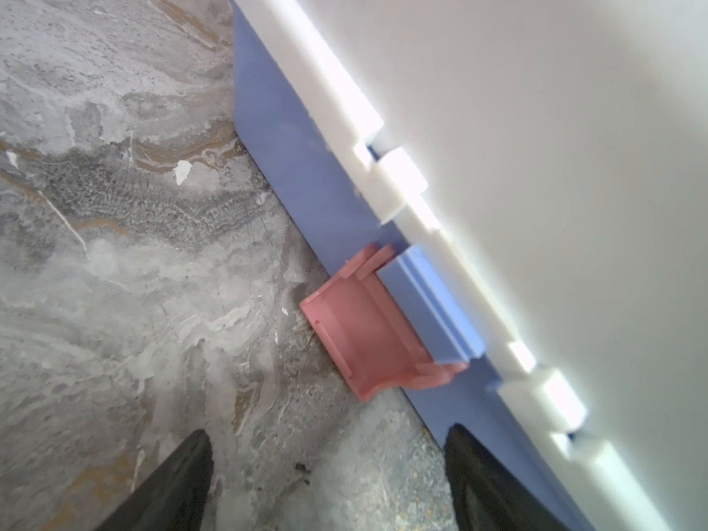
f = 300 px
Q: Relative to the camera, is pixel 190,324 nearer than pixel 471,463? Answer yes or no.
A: No.
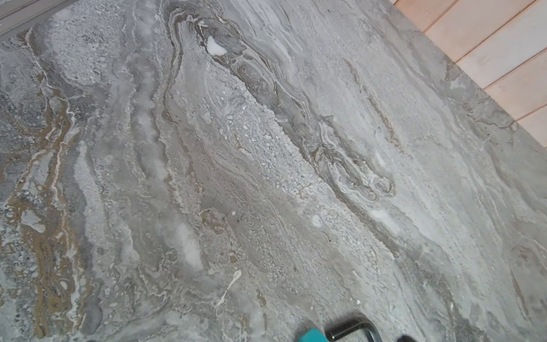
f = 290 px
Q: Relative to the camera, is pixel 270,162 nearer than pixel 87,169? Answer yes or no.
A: No.
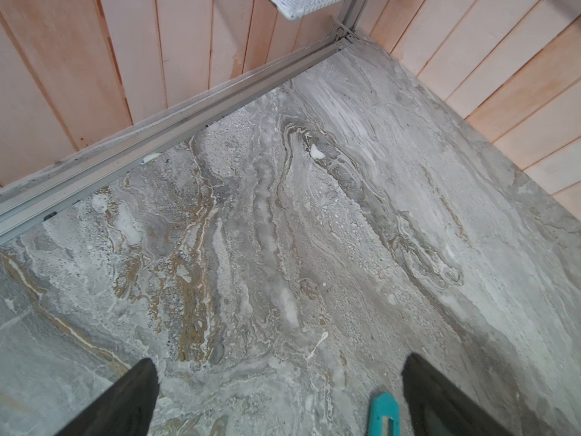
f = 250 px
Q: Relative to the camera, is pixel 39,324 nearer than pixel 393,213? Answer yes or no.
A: Yes.
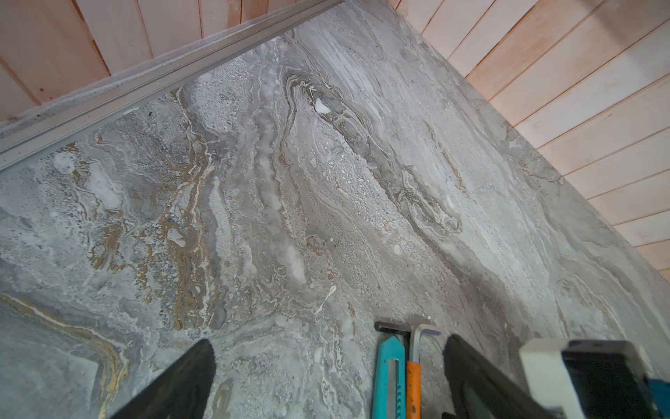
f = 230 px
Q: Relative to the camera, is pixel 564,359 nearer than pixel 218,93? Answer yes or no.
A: Yes.
